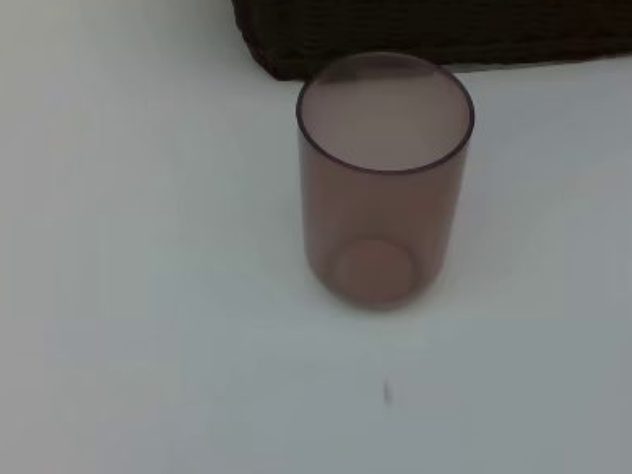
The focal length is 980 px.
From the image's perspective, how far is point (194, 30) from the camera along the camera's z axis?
0.556 m

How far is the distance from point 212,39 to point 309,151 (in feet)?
0.684

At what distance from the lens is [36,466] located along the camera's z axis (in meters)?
0.382

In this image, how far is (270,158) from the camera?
495mm

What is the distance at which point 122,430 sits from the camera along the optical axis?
1.289 feet

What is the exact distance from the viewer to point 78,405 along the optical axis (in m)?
0.401

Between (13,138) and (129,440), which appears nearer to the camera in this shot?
(129,440)

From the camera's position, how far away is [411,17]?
499 millimetres

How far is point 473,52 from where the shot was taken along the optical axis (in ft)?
1.731

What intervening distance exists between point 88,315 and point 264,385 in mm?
85

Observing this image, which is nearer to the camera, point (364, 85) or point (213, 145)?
point (364, 85)

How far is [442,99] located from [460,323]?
0.101 meters

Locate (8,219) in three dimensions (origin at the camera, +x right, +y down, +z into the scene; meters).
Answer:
(-0.141, -0.007, 0.466)

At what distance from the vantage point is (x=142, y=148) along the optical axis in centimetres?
49.8

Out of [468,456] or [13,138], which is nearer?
[468,456]

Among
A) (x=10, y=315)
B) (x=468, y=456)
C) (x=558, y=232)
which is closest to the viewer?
(x=468, y=456)

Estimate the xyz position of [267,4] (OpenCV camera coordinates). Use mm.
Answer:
(-23, -110, 480)

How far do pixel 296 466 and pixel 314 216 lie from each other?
100 millimetres

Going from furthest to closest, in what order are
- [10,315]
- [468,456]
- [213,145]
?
[213,145], [10,315], [468,456]

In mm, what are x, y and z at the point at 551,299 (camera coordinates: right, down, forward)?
(106, 28, 438)

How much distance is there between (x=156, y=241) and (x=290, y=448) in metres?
0.126

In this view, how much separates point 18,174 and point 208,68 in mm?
116

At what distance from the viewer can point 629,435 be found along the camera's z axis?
39.3 centimetres
